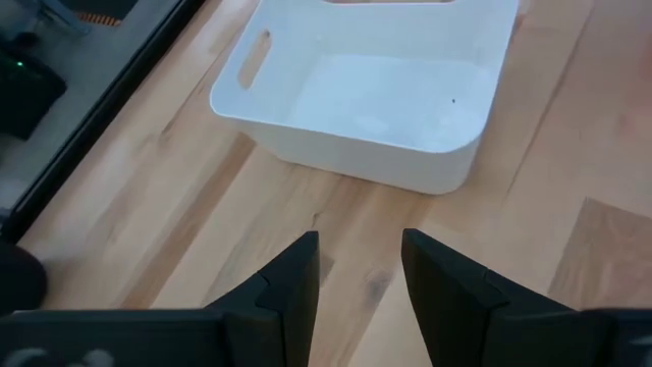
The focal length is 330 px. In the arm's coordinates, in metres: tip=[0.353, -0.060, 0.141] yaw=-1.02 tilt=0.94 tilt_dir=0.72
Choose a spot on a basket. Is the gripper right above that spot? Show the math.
Basket: at (369, 157)
Spot straight below the gripper: (394, 325)
Error right in the picture ≈ -0.001 m
Error up in the picture ≈ 0.097 m
Picture right, in the arm's axes = (cos(yaw), sin(yaw)) = (cos(-1.02), sin(-1.02)) = (0.523, -0.852)
Picture up, in the arm's axes = (-sin(yaw), cos(yaw)) = (0.852, 0.523)
Move = error right × picture right + error up × picture up = -0.001 × (0.523, -0.852) + 0.097 × (0.852, 0.523) = (0.082, 0.052) m
New position = tip + move = (0.353, -0.060) + (0.082, 0.052) = (0.435, -0.008) m
Length of the move = √(0.082² + 0.052²) = 0.097 m
Lined up (within 0.02 m)? 0.097 ≥ 0.02, so no
